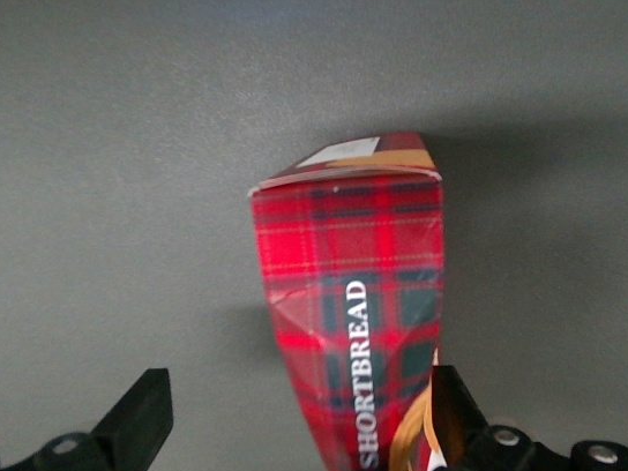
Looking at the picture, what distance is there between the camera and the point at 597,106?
0.180 meters

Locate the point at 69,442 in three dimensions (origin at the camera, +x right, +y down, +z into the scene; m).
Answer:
(-0.057, 0.049, 0.108)

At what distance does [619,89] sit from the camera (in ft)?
0.582

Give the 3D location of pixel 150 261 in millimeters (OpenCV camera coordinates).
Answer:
(-81, 13, 225)

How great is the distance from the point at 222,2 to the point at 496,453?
192mm

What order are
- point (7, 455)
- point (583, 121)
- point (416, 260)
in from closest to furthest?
point (416, 260), point (583, 121), point (7, 455)

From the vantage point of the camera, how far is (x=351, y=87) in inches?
7.55

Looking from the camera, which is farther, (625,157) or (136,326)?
(136,326)

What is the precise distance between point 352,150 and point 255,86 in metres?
0.069

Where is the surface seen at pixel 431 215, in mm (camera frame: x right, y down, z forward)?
(27, -5, 100)

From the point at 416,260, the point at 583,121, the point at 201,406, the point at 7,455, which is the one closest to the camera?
the point at 416,260

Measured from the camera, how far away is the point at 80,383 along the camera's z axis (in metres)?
0.248

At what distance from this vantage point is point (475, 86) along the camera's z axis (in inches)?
7.27

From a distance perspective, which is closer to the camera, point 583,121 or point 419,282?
point 419,282

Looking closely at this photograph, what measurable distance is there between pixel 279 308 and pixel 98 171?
5.93 inches

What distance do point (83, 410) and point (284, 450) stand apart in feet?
0.372

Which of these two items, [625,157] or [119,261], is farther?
[119,261]

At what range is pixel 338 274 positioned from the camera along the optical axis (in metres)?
0.104

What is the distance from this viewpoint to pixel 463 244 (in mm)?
202

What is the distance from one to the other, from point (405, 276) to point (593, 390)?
170 mm

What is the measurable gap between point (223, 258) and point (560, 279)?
158mm

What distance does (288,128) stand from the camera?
0.200 meters

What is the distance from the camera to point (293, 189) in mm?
104
